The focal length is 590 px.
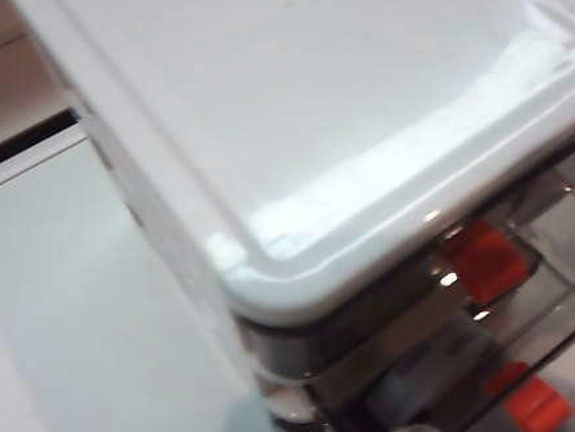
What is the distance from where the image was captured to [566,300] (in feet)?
0.76

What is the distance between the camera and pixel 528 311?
0.746 feet

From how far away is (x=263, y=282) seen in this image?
0.13 meters

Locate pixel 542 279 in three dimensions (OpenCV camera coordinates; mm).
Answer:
(100, 25, 232)

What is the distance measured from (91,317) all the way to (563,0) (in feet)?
0.81

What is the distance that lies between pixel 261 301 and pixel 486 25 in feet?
0.33

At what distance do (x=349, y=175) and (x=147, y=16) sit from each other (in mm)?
80

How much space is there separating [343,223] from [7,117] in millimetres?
309

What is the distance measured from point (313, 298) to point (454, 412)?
93 mm

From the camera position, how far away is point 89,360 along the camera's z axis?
0.29 metres

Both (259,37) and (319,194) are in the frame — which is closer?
(319,194)

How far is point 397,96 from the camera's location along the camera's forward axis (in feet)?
0.51

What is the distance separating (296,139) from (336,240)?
31 millimetres

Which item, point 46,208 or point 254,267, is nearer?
point 254,267

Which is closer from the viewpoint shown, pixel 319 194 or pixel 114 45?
pixel 319 194

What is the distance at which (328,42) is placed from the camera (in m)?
0.17

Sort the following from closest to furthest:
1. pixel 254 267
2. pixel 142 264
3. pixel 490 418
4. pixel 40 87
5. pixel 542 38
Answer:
1. pixel 254 267
2. pixel 542 38
3. pixel 490 418
4. pixel 142 264
5. pixel 40 87

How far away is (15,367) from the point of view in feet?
0.95

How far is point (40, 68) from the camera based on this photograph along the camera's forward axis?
1.293 ft

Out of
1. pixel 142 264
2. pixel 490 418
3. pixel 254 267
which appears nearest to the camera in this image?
pixel 254 267

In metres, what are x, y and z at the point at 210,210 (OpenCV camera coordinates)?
(-0.018, -0.001, 0.138)

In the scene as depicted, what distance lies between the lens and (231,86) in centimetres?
15.9

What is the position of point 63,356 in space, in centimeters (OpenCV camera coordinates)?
(-10.8, 6.8, 29.0)
